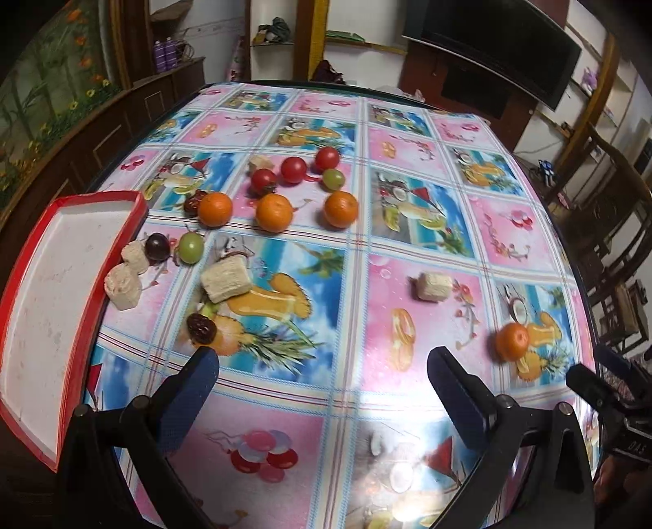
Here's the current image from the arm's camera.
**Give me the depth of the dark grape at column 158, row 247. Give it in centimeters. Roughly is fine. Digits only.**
19

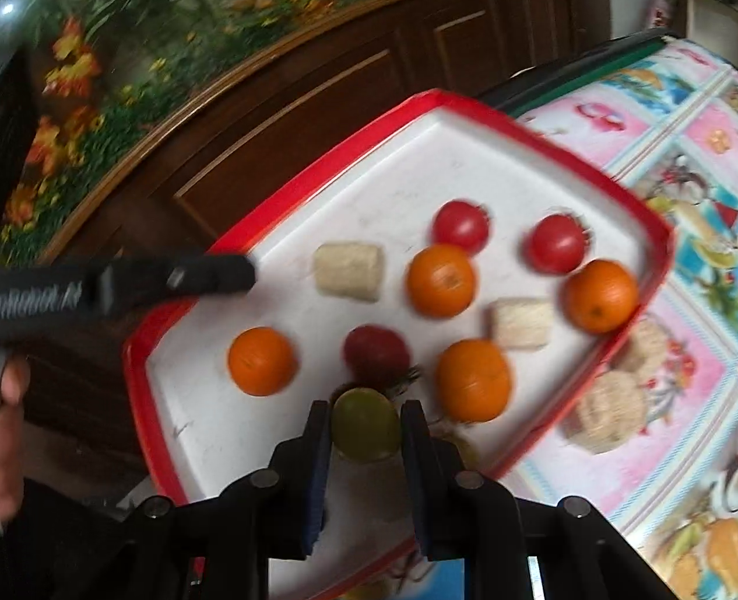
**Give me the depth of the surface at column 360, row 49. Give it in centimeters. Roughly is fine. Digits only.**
75

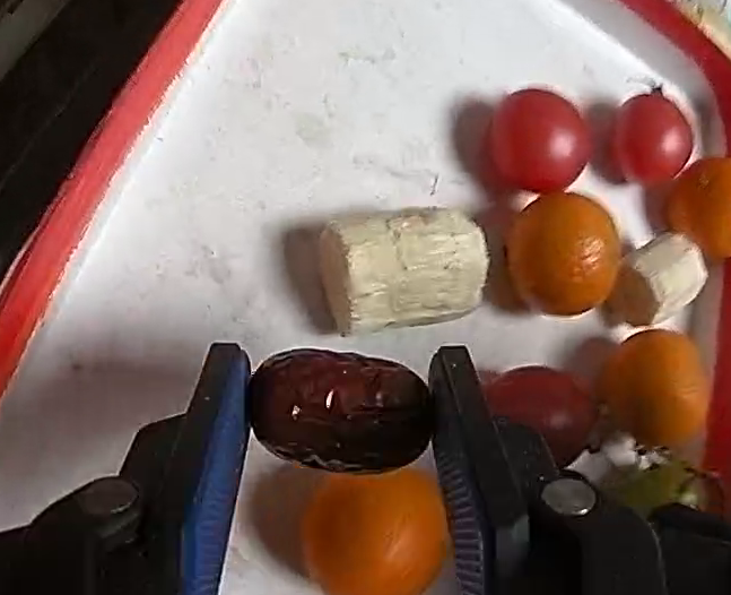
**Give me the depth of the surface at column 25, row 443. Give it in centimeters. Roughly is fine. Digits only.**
14

